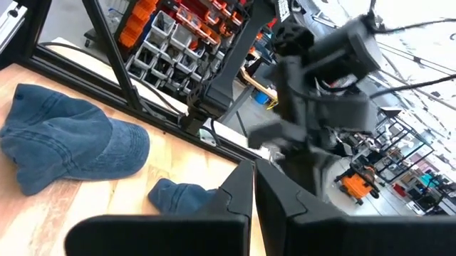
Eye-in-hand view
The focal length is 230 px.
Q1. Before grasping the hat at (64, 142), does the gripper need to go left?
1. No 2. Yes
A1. 2.

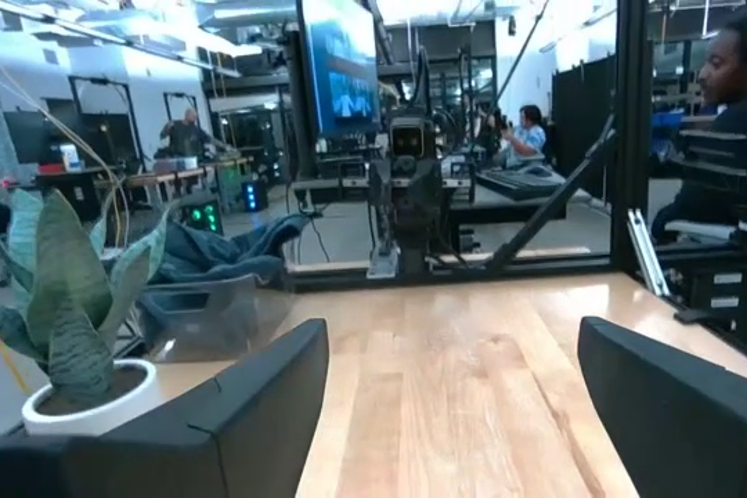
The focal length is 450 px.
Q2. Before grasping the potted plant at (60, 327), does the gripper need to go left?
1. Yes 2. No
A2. 1.

